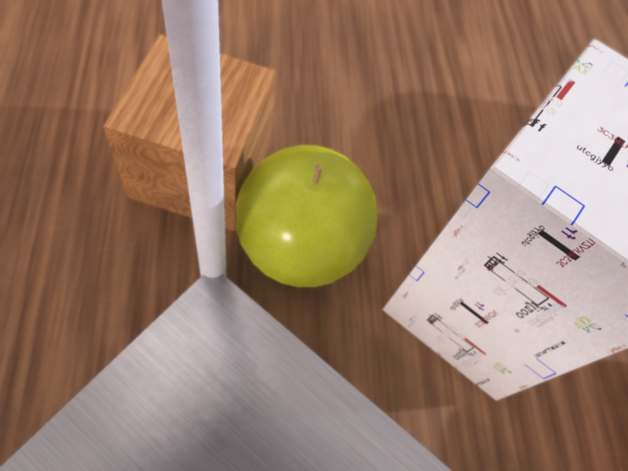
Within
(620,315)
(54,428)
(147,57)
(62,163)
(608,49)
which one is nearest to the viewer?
(620,315)

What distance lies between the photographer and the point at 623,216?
0.477 feet

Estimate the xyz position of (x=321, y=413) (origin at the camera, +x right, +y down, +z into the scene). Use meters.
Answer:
(0.003, 0.072, 0.215)

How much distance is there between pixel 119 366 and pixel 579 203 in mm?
175

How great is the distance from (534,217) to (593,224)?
1.5cm

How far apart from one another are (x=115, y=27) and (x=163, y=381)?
0.21 metres

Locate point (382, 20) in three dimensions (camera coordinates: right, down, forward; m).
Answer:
(0.045, -0.139, 0.346)

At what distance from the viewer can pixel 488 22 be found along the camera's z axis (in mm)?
359

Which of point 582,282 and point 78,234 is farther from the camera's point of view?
point 78,234

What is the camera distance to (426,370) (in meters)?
0.24

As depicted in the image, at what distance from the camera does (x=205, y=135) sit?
0.475ft

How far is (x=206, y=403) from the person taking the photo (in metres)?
0.21

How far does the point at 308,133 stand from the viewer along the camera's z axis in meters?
0.30

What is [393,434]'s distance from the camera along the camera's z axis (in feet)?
0.70

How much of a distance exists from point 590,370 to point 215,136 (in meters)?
0.21

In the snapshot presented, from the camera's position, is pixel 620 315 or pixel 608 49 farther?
pixel 608 49

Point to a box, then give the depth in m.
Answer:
(536, 244), 0.156 m

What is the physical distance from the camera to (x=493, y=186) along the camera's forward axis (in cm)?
15.1
